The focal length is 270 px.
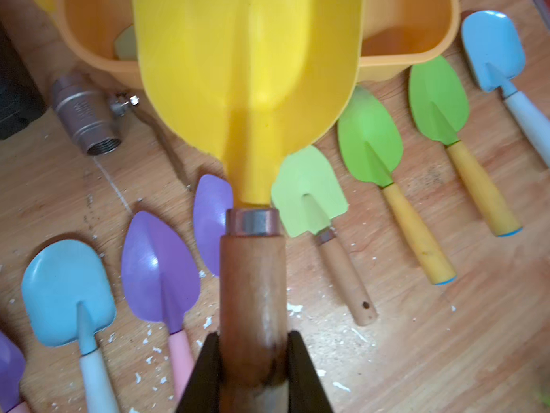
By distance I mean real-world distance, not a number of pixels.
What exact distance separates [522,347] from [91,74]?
55.0 cm

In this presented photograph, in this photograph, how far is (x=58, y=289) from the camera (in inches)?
9.35

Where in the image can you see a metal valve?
(85,113)

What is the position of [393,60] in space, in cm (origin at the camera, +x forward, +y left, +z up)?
(23.9, -10.3, 12.1)

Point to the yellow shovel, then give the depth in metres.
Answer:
(246, 48), 0.091 metres

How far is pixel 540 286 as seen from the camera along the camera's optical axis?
0.339 meters

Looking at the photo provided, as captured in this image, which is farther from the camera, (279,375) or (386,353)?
(386,353)

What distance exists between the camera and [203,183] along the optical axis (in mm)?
259

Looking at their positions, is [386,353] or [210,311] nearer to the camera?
[210,311]

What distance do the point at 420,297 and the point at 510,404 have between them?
147 millimetres

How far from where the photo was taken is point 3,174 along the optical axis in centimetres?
24.0

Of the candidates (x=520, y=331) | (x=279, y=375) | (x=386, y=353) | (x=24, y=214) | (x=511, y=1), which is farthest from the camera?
(x=511, y=1)

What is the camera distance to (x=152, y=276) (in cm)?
25.5

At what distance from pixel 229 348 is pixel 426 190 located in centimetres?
31.2

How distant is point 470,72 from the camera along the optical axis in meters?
0.341

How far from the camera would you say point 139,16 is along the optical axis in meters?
0.082

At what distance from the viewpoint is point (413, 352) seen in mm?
308

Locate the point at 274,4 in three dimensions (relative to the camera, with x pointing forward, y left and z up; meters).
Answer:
(0.087, 0.000, 0.063)
